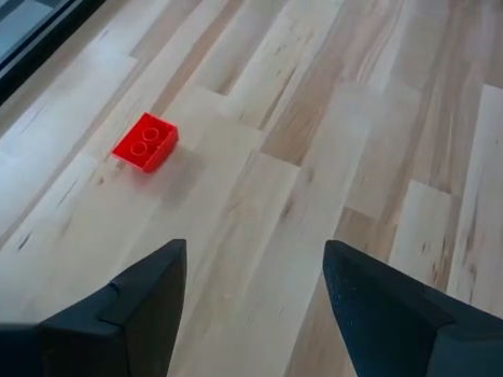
Measured along the approach axis, the fingertips are short of the small red block @ (x=144, y=144) by 178 mm.
I need to move sideways to line up with the small red block @ (x=144, y=144), and the move is 78 mm to the left.
